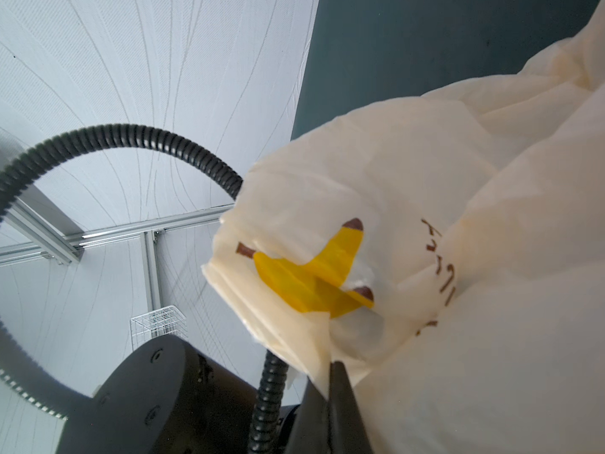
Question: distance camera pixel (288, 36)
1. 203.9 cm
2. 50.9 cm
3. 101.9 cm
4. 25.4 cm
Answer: 2

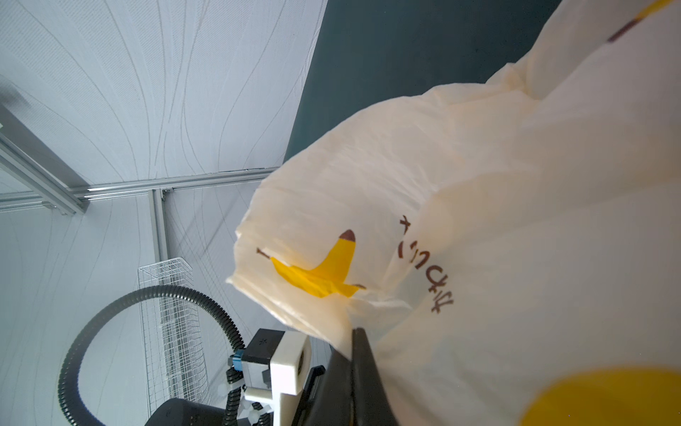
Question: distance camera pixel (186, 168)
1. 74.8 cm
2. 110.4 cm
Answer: 1

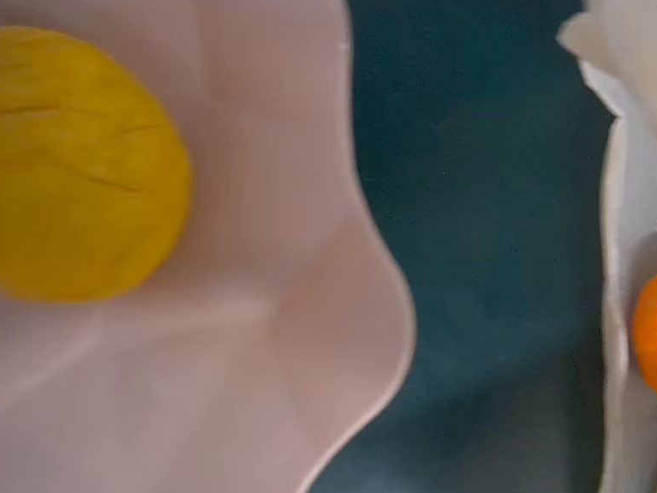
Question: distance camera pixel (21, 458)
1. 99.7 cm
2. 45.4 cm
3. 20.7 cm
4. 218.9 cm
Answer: 3

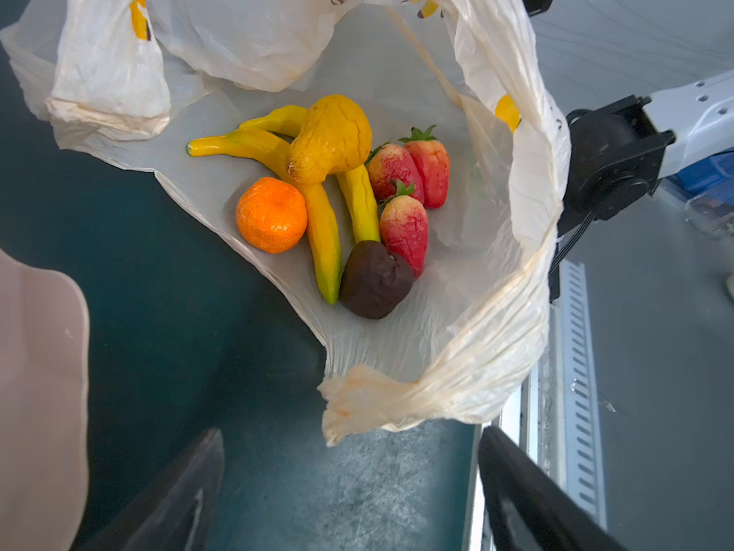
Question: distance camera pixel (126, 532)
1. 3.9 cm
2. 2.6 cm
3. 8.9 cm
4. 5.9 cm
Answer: 4

